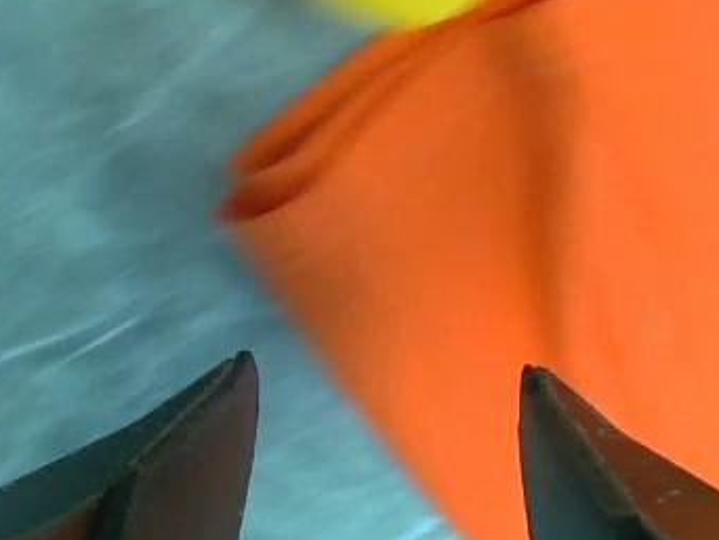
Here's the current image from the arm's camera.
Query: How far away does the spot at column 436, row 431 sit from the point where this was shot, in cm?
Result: Approximately 26.0 cm.
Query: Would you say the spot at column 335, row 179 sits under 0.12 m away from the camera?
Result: no
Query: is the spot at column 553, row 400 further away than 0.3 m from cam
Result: no
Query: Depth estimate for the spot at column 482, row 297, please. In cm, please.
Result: That's 24.6 cm.
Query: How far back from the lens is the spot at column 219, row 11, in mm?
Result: Around 184 mm.
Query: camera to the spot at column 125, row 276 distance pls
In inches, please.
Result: Maybe 7.8 in.
